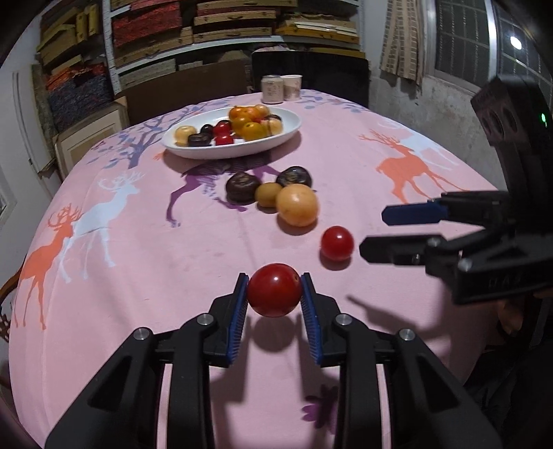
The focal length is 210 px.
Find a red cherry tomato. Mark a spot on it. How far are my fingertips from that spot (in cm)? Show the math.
Where the fingertips would meet: pixel (272, 282), depth ≈ 13.1 cm
Red cherry tomato: pixel (274, 289), depth ≈ 10.1 cm
Ahead = object depth − fingertip depth = 10.1 − 13.1 = -3.0 cm
Right of the fingertips ≈ 0.1 cm
Down from the fingertips ≈ -0.5 cm
Total distance = √(ahead² + right² + down²) = √((-3.0)² + 0.1² + (-0.5)²) = 3.0 cm
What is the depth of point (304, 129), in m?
0.398
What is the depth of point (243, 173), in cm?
24.7
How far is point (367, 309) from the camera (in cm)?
14.2
